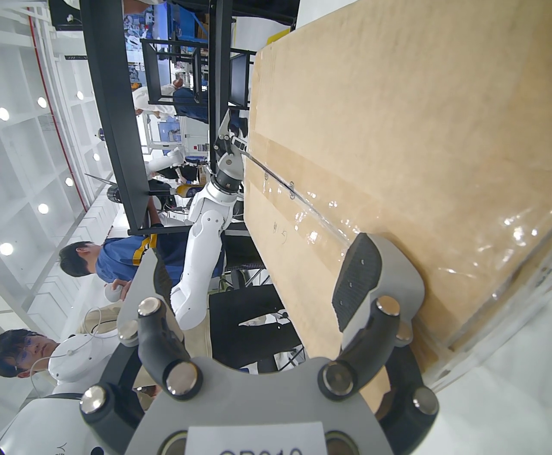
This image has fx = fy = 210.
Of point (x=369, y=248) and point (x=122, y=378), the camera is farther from point (x=369, y=248).
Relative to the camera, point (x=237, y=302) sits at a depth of 84.0 centimeters.
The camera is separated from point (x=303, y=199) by 17.3 centimeters.
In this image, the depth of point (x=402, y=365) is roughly 7.0 centimeters.
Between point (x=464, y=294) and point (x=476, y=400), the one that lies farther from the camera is point (x=476, y=400).
